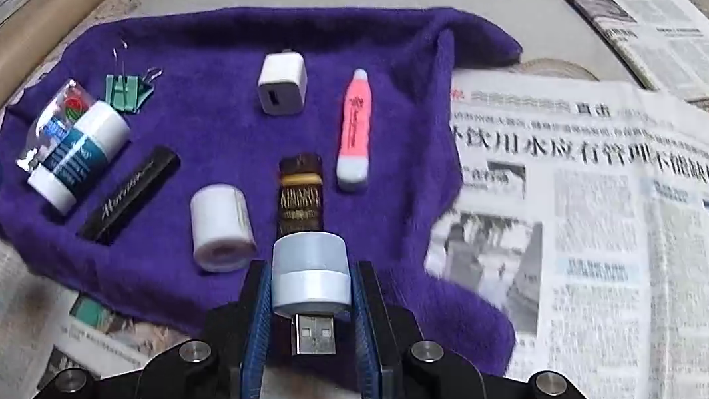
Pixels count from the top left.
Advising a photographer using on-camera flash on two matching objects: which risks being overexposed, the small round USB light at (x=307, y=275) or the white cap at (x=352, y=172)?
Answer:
the small round USB light
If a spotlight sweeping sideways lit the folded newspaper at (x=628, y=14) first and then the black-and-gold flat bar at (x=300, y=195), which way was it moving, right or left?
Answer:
left
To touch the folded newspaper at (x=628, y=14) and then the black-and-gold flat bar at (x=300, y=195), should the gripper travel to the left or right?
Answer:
left
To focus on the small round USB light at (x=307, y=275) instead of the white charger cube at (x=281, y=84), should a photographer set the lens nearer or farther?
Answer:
nearer
